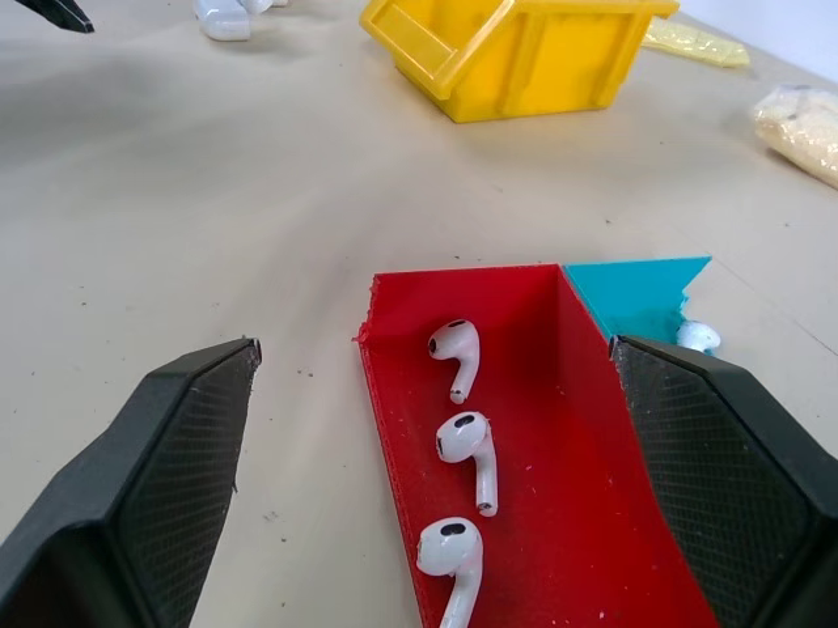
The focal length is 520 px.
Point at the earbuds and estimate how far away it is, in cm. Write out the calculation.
Pixel: (468, 347)
Endpoints: (444, 324), (473, 383)
Size in pixels = sqrt((473 - 444)^2 + (383 - 324)^2) = 66 px
Physical size ≈ 2.5 cm
Distance = focal length * physical size / size in pixels = 520 * 2.5 / 66 = 19.7 cm
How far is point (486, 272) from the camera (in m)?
0.19
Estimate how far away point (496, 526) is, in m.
0.17
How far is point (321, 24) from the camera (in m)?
0.46
